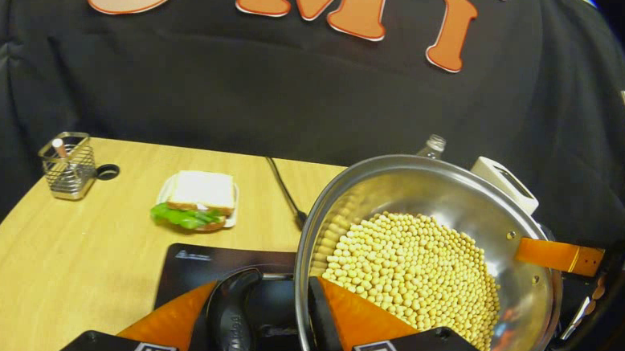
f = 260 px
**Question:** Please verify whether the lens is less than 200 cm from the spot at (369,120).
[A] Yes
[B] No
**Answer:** A

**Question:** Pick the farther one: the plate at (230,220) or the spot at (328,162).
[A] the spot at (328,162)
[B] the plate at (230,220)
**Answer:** A

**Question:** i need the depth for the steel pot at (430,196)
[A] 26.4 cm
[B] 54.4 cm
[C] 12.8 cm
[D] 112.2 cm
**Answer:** A

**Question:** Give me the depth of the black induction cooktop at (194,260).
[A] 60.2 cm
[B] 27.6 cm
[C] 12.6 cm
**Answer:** B

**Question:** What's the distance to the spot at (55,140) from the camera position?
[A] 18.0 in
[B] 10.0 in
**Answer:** B

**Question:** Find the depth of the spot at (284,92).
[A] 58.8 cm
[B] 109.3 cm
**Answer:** A

